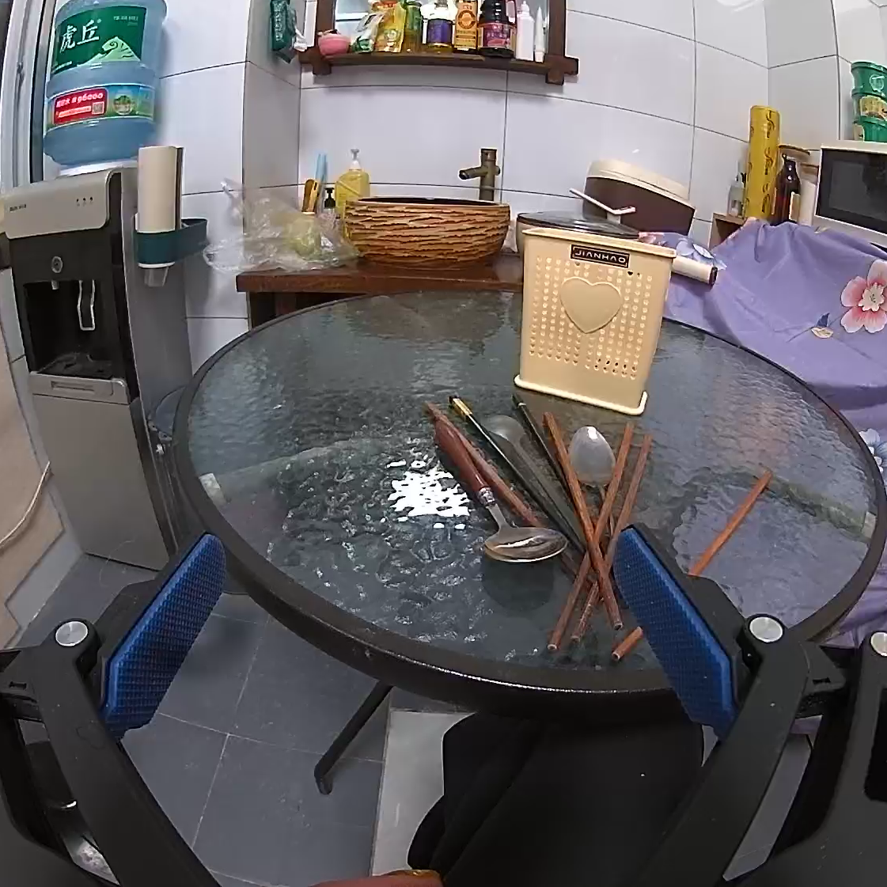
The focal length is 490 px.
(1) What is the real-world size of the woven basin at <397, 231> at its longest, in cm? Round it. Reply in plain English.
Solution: My estimate is 36cm.
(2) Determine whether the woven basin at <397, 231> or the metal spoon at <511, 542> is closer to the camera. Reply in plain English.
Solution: I'd say the metal spoon.
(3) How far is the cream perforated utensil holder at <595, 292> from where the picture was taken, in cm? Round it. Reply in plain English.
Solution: 41cm from the camera.
